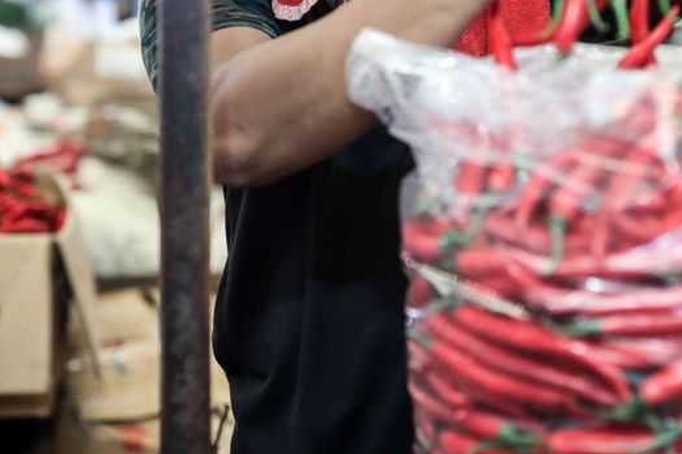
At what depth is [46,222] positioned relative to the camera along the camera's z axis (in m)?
3.75

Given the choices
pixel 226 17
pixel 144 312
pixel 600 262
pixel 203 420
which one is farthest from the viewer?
pixel 144 312

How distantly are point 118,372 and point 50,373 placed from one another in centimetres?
51

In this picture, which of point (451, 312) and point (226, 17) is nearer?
point (451, 312)

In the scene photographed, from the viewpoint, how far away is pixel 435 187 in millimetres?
1105

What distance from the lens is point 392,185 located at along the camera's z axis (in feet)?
5.36

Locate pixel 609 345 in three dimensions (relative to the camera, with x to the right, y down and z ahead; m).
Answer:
(0.22, 0.10, 1.00)

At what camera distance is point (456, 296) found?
109cm

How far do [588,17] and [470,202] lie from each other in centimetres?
26

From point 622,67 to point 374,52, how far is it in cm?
23

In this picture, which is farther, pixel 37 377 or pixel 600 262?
pixel 37 377

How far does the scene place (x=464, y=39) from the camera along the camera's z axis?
1675mm

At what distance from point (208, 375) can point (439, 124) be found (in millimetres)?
331

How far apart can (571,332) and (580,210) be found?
0.33ft

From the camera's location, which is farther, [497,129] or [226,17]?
[226,17]

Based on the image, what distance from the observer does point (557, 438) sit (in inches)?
40.5

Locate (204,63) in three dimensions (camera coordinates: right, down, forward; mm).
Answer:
(-127, -152, 1131)

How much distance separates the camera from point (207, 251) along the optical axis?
1.17m

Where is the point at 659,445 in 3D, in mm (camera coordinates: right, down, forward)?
(258, 176, 1001)

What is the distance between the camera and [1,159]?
596 cm

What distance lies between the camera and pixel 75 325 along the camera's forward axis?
3.82m

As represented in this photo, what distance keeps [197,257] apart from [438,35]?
310 millimetres

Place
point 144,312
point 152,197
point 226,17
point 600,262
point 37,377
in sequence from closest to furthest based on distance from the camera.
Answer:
point 600,262 < point 226,17 < point 37,377 < point 144,312 < point 152,197
